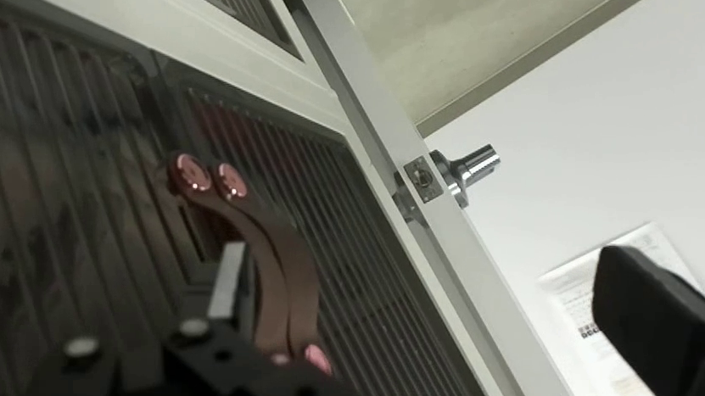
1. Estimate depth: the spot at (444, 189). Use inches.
31.7 in
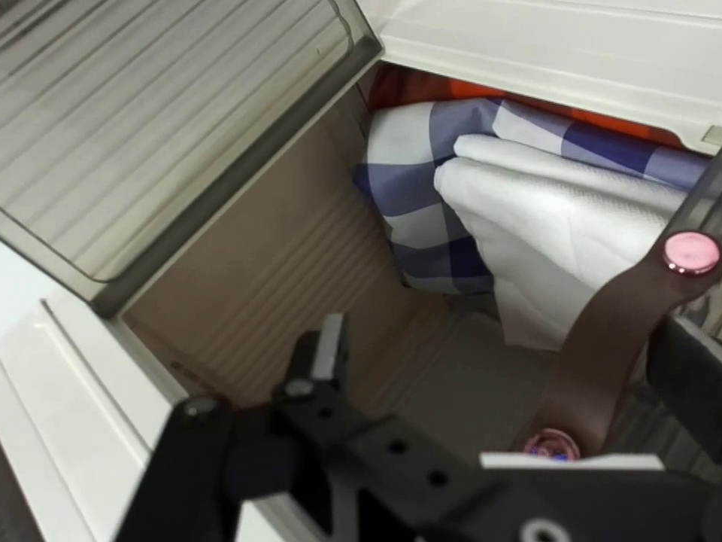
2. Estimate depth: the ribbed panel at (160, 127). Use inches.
10.6 in
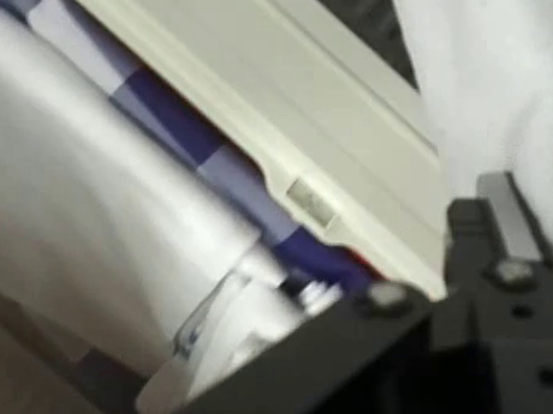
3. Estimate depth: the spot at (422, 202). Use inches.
12.8 in
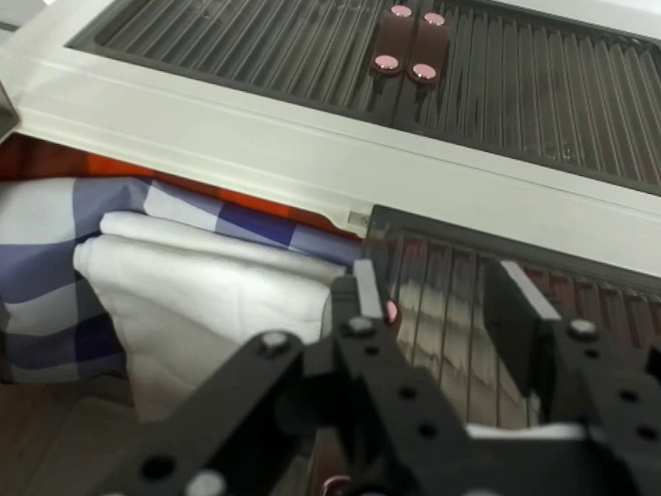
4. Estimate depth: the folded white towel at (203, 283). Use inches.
12.1 in
